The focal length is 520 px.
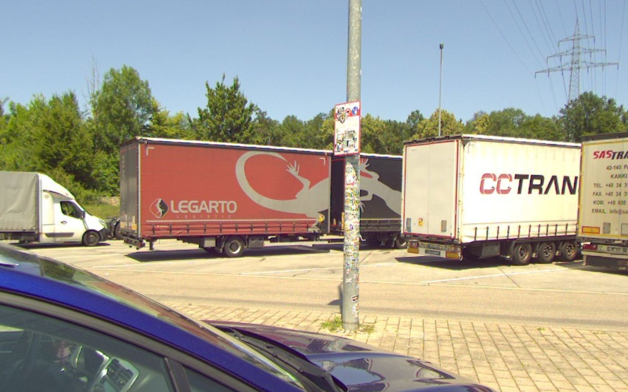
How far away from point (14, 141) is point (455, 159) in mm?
34907

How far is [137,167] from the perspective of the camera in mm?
17023

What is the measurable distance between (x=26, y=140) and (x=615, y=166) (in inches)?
1487

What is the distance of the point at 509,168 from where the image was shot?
1746 cm

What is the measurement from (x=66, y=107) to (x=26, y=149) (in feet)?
14.1

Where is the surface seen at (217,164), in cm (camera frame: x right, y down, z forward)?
(-346, -108, 1847)

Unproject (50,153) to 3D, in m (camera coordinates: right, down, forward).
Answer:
(-18.42, -2.85, 35.66)

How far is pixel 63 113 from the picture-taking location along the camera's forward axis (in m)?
36.7

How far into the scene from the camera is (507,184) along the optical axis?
1745cm

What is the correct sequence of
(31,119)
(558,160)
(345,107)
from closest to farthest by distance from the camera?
(345,107) < (558,160) < (31,119)

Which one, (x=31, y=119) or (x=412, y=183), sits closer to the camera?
(x=412, y=183)

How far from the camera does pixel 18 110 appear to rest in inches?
1691

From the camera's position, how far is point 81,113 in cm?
4489

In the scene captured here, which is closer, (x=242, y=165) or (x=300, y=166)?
(x=242, y=165)

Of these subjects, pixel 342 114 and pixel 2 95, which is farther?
pixel 2 95

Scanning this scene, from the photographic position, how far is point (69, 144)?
3584 centimetres

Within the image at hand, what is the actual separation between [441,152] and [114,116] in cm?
3105

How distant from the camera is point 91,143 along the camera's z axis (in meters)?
44.1

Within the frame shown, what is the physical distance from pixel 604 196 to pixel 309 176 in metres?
9.99

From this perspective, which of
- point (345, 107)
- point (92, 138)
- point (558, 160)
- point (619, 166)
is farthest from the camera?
point (92, 138)

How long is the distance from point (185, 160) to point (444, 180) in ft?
28.3

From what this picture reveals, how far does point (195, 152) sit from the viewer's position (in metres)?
18.1

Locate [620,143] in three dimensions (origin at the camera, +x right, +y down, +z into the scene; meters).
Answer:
(8.87, -1.45, 15.89)
